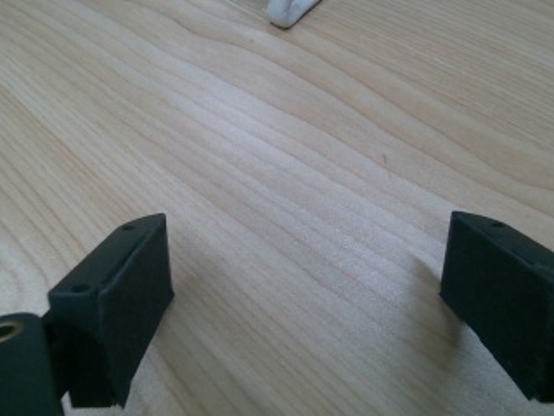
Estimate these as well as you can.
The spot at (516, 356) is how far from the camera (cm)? I'd say 6.7 cm.
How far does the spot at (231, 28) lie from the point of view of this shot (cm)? Estimated at 16.1 cm.
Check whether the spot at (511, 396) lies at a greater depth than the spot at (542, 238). no
